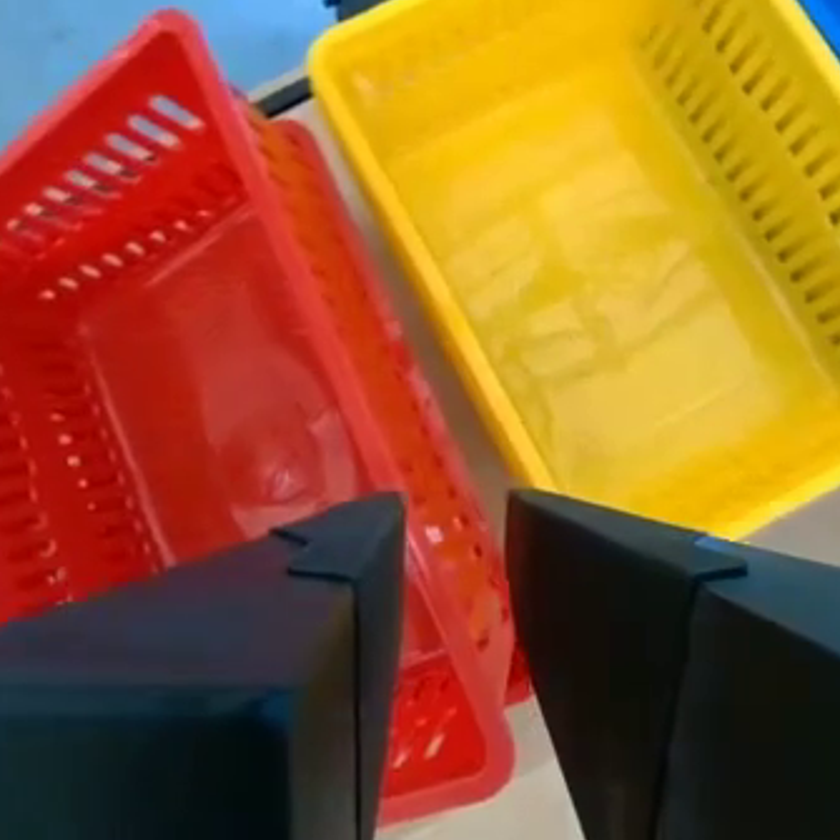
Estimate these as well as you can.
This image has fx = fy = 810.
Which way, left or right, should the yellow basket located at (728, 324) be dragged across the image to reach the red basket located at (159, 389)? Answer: left
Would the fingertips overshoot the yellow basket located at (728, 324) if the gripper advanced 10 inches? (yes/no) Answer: yes
